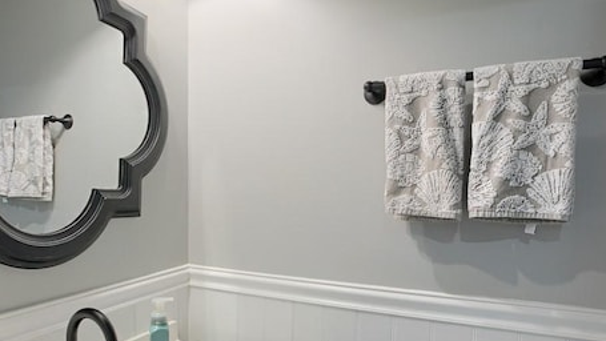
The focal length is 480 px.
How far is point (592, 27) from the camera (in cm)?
94.7
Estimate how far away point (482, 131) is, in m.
0.95
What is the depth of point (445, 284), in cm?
107.6
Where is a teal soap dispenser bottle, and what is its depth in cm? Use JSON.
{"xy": [159, 336], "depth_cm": 107.8}
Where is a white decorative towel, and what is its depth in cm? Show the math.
Position in the image: (524, 140)
Endpoints: (514, 219), (534, 61)
Size in pixels = √((534 - 514)² + (219 - 61)²) = 159 px
True size ≈ 31.0 cm
Depth = focal length · true size / size in pixels = 480 · 31.0 / 159 = 93.6 cm
